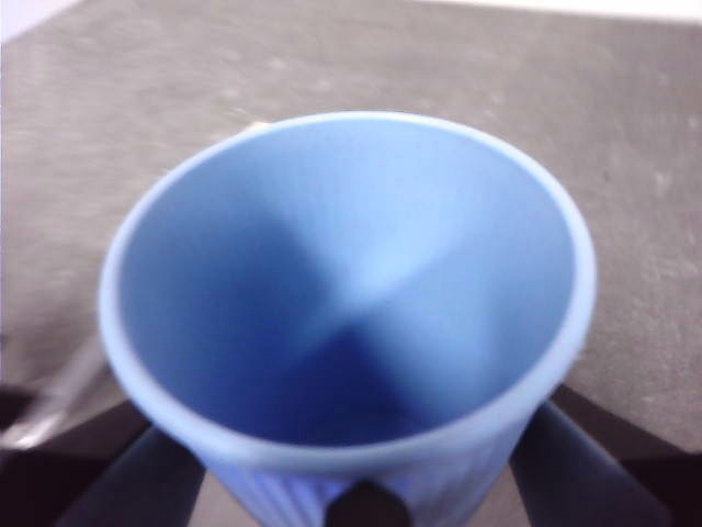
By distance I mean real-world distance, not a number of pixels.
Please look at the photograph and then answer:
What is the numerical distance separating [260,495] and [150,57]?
2.203ft

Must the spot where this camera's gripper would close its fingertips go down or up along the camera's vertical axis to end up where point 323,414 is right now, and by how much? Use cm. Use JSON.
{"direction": "down", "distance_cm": 2.3}

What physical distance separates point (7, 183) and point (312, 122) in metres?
0.491

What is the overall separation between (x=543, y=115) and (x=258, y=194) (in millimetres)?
407

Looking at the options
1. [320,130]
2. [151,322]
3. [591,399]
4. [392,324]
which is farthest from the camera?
[591,399]

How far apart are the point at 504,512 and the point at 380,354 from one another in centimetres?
14.8

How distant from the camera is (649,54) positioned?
50.3 cm

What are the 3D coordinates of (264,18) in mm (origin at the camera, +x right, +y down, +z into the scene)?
(-128, -329, 670)

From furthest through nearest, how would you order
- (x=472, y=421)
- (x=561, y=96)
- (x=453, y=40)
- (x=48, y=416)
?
(x=453, y=40) > (x=561, y=96) > (x=48, y=416) > (x=472, y=421)

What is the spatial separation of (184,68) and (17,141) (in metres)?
0.198

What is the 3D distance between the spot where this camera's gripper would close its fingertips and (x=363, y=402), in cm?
3.2

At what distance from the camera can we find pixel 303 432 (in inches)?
6.06

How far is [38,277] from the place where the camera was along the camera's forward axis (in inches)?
15.22

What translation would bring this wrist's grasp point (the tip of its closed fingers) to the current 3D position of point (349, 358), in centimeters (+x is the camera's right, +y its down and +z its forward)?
(-0.3, 0.3, 1.5)

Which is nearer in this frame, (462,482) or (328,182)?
(462,482)

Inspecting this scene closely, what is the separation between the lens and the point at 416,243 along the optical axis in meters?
0.124

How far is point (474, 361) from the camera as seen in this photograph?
0.412 ft

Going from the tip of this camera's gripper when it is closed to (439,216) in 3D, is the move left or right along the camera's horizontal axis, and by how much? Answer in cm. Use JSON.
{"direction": "right", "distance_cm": 1.9}

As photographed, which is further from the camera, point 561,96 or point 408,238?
point 561,96

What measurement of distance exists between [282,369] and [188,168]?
0.064m

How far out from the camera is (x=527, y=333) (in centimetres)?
9.6

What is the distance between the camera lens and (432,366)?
141 millimetres

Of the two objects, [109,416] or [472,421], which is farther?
[109,416]

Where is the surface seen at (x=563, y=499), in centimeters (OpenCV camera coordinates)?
(3.8, 4.5, 9.4)

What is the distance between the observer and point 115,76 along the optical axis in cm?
60.0

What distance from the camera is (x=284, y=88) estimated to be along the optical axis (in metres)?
0.538

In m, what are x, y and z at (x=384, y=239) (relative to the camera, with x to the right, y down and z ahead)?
(0.006, -0.006, 0.127)
